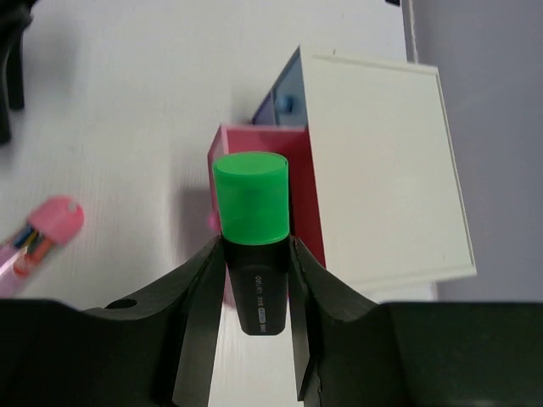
**Question:** Between the green-ended black marker at (251,180) and the blue knob at (283,102), what's the distance, in centimetres? Leave out the unit.
**Answer:** 23.9

**Question:** Which one is closer to the lens, the green-ended black marker or the blue knob, in this image?
**Answer:** green-ended black marker

**Question:** Tell me the width of the green-ended black marker in the real world. I need it in centimetres. Leave out the unit.
**Answer:** 2.6

